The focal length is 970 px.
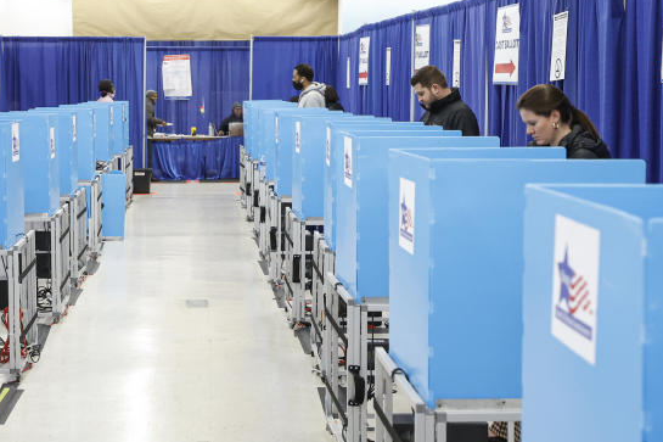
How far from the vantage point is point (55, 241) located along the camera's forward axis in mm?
5469

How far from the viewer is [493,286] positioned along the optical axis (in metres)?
2.17

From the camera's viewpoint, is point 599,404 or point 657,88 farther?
point 657,88

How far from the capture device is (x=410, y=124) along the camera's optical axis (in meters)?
4.55

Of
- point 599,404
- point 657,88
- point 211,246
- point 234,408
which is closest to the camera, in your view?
point 599,404

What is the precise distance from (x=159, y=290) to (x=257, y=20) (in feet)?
36.5

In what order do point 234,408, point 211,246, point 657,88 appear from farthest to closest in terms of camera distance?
point 211,246 > point 234,408 > point 657,88

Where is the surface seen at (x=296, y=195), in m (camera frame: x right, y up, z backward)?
(-0.19, 0.14, -5.31)

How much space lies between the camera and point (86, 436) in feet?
13.0

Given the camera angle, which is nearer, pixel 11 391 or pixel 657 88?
pixel 657 88

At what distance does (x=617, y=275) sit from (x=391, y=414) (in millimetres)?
1625

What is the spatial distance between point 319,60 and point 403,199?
511 inches

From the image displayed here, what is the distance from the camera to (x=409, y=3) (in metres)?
17.1

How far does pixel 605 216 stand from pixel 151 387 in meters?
3.72

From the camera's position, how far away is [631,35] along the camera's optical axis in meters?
3.73

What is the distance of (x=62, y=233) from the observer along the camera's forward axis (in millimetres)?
5849

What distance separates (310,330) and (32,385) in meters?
1.73

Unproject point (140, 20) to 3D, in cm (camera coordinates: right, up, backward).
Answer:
(-341, 358, -1712)

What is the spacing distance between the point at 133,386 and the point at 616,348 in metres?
3.74

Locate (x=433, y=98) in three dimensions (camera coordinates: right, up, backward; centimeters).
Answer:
(53, 64, -505)

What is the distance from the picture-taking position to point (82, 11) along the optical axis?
1703 centimetres

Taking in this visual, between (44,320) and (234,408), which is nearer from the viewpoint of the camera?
(234,408)

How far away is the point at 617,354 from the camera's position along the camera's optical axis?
1.19 metres
